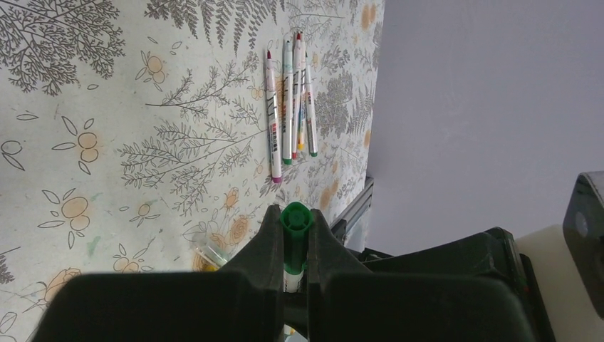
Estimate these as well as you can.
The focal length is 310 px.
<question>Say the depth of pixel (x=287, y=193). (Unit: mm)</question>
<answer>approximately 381 mm</answer>
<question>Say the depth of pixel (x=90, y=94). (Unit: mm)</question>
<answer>approximately 159 mm</answer>
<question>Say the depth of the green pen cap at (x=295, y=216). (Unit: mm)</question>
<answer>approximately 124 mm</answer>
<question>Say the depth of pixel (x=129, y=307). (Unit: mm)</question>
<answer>approximately 31 mm</answer>
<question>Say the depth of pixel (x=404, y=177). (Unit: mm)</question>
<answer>approximately 732 mm</answer>
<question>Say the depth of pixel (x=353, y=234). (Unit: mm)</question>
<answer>approximately 701 mm</answer>
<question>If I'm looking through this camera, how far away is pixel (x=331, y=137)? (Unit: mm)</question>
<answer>approximately 474 mm</answer>
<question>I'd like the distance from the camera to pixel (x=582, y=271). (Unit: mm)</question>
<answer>approximately 130 mm</answer>
